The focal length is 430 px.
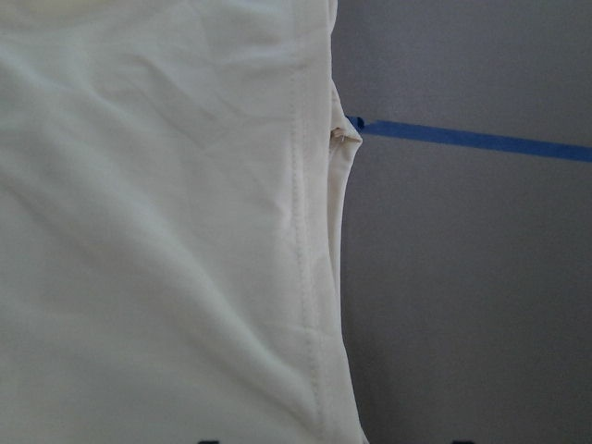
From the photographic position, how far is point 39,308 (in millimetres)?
188

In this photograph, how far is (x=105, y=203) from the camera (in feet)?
0.672

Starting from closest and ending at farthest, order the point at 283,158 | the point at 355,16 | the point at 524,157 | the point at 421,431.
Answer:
the point at 421,431
the point at 283,158
the point at 524,157
the point at 355,16

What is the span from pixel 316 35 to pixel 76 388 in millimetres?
213

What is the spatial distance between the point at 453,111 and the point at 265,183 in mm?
124

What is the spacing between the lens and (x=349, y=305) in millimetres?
211

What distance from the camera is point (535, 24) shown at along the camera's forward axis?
28.4 cm

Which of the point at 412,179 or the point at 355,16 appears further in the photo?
the point at 355,16

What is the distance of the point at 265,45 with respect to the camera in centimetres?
24.4

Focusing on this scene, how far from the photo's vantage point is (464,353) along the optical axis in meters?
0.209

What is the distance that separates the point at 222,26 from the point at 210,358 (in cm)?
18.3

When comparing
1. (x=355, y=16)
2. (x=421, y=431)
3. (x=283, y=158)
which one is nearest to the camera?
(x=421, y=431)

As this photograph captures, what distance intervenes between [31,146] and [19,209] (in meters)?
0.032

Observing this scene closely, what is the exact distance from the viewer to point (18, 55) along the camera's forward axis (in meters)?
0.230

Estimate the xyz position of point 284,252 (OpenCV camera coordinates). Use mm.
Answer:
(-6, 16, 213)

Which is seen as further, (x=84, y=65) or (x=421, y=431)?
(x=84, y=65)

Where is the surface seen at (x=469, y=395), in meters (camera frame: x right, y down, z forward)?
(0.082, 0.083, 0.203)

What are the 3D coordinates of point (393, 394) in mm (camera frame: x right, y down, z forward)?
(45, 81, 200)

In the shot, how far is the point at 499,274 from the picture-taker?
0.224m

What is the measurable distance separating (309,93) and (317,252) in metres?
0.088

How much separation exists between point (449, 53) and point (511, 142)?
0.069 m

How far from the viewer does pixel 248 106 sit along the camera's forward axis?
233 mm

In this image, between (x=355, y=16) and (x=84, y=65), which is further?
(x=355, y=16)
